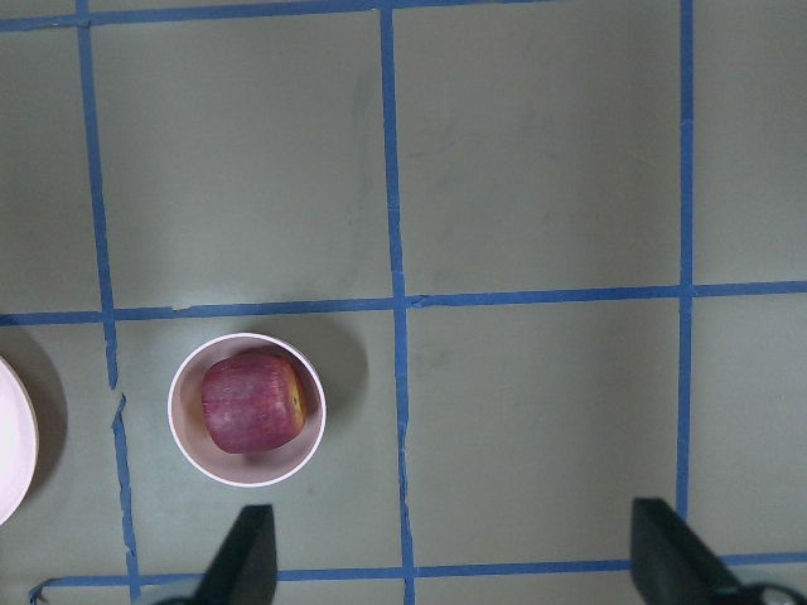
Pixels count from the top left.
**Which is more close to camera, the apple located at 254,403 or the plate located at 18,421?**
apple

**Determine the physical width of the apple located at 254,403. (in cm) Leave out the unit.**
7.3

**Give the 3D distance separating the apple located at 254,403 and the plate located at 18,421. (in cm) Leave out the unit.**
22.8

